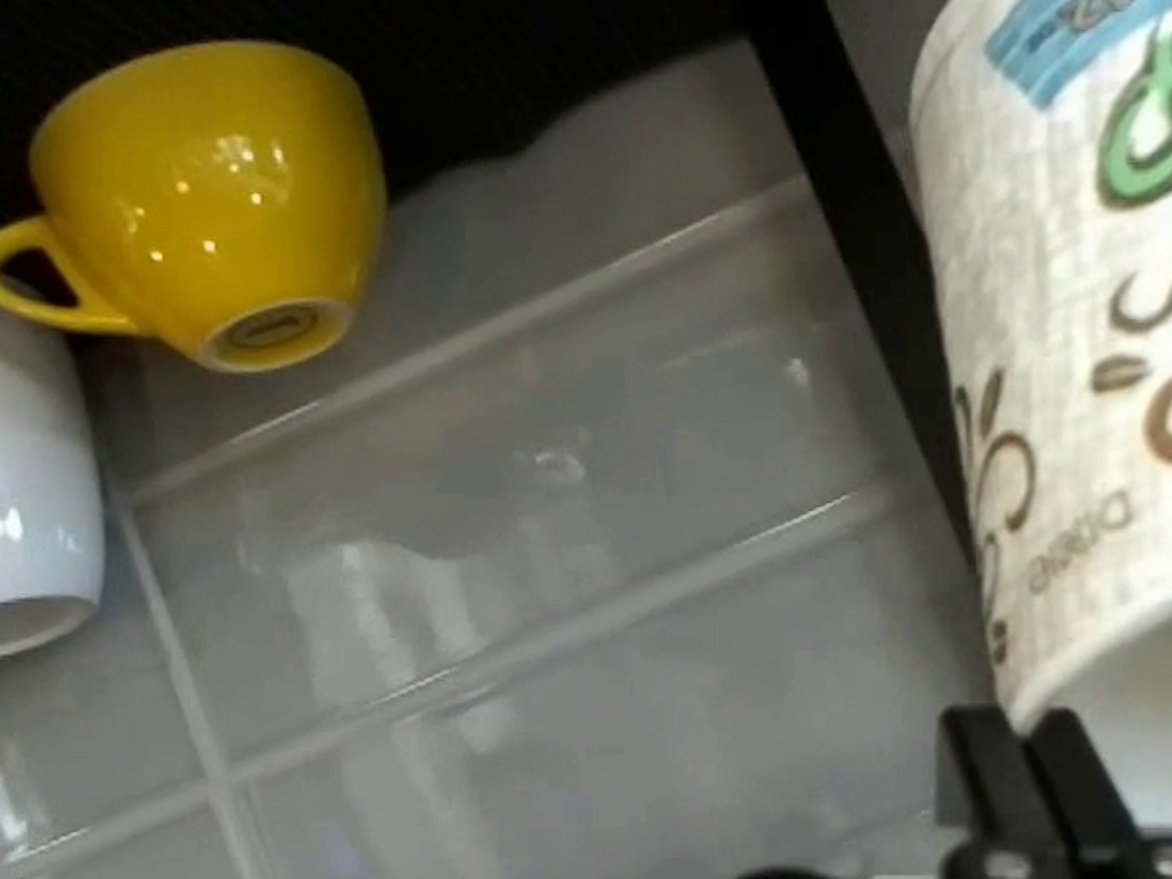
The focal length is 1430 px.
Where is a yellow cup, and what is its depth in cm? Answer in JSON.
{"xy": [206, 169], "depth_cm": 37.2}
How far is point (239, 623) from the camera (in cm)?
48.6
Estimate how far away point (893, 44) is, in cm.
45.2
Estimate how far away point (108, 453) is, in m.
0.492
